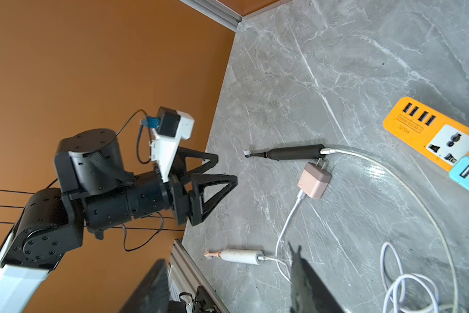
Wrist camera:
How far ahead of your fingertips is the plug at pixel (314, 179), counting only the way the gripper faces?
a) 11.3 inches
b) 6.1 inches
Answer: a
Which side would I find the plug at pixel (314, 179) on relative to my fingers, left or right?
a) right
b) left
Answer: a
how far forward along the approach axis is the orange power strip relative to the finger tips
a) 2.5 inches
b) 1.4 inches
c) 4.6 inches
d) 8.2 inches
Answer: d
What's the sideways correction so the jaws line up with the orange power strip?
a) 9.5 inches left
b) 9.5 inches right
Answer: b
